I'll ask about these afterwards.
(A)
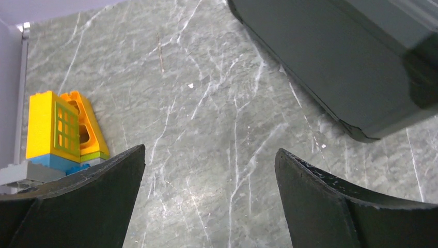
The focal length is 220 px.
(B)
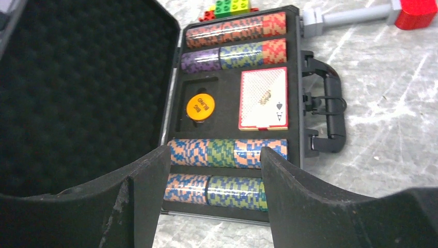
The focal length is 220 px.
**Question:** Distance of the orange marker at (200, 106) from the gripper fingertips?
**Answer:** about 22.7 cm

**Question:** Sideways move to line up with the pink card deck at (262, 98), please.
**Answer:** 6.0 cm right

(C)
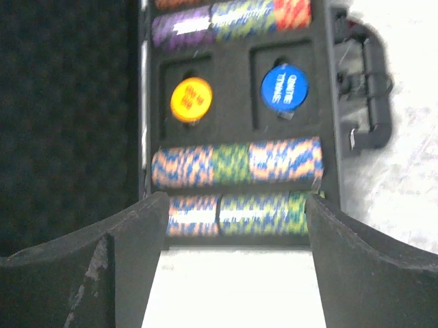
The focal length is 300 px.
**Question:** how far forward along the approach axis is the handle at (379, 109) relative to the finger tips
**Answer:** about 15.8 cm

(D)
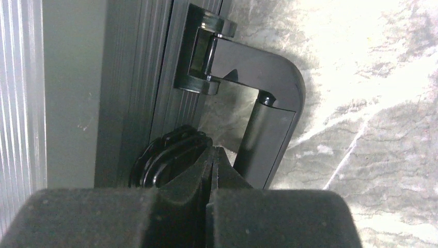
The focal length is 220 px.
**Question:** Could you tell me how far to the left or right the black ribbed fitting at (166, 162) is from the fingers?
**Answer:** 2.2 cm left

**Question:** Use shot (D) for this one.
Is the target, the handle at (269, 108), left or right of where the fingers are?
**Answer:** right

